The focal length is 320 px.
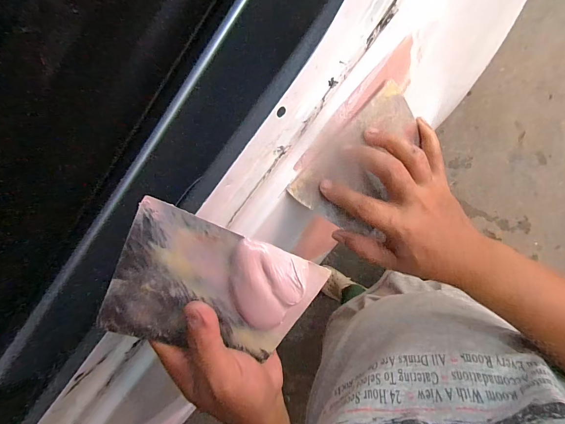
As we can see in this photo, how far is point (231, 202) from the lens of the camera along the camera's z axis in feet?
0.921

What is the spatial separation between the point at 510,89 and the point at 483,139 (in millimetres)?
239

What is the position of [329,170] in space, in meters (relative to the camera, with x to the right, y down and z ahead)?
(0.046, -0.040, 0.305)

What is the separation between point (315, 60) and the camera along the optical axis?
0.248m

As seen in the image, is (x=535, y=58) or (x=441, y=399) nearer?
(x=441, y=399)

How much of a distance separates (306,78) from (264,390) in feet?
0.799

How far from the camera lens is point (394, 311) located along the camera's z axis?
15.98 inches

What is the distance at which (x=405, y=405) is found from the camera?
0.288 metres

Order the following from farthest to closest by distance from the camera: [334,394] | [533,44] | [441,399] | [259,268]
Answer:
[533,44]
[334,394]
[441,399]
[259,268]

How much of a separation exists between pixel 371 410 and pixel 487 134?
138.5cm

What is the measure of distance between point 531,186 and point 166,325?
1.589 metres

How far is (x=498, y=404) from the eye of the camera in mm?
266

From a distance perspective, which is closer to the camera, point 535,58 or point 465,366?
point 465,366

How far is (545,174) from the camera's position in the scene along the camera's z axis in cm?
129.9

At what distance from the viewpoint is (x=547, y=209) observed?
1303mm

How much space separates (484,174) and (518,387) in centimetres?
128.6

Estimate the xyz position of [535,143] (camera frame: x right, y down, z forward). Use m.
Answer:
(1.068, -0.290, 1.296)

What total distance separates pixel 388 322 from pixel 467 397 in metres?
0.118

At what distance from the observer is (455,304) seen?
392 mm

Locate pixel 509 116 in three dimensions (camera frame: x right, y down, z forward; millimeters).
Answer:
(965, -404, 1308)

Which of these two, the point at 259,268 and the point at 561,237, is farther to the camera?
the point at 561,237

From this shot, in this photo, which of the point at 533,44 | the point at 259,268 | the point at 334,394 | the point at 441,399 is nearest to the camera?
the point at 259,268

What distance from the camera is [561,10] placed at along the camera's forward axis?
1284mm
